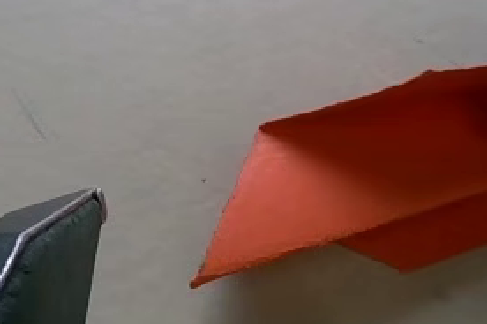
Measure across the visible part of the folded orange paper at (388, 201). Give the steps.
True size ≈ 5.2 cm
Edges: (356, 99), (410, 271)
Size in pixels = √((410 − 356)² + (271 − 99)²) = 180 px
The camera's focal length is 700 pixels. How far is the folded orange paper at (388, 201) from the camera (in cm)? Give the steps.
Depth = focal length × true size / size in pixels = 700 × 5.2 / 180 = 20.2 cm
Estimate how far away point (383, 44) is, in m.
0.278
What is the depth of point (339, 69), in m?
0.262
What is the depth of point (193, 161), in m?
0.214
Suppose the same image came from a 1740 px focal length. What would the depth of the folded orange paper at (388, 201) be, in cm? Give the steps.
Depth = focal length × true size / size in pixels = 1740 × 5.2 / 180 = 50.3 cm
